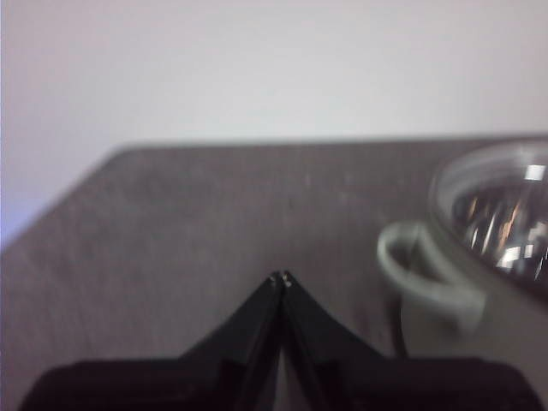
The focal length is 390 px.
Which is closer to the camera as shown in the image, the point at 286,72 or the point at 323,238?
the point at 323,238

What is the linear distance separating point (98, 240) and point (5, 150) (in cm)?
49.4

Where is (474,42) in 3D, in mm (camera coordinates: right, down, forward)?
(354, -299, 712)

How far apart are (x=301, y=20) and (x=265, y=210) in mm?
379

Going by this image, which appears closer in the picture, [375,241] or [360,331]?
[360,331]

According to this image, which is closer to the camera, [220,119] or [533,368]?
[533,368]

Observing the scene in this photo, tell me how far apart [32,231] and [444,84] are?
2.393 feet

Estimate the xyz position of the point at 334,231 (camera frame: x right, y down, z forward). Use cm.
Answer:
(6.7, 3.2, 48.5)

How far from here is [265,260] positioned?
43.2 cm

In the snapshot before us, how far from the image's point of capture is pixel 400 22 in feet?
2.293

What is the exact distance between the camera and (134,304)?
37.5 cm

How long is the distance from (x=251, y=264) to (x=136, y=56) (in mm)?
514

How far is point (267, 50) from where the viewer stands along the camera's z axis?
72.4 cm

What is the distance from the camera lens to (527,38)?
0.708 metres

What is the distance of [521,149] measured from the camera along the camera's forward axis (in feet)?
1.025

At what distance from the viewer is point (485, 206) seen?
1.017 feet

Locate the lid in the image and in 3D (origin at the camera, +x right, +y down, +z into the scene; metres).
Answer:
(501, 213), at (0.179, 0.006, 0.316)

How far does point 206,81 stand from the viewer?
750mm
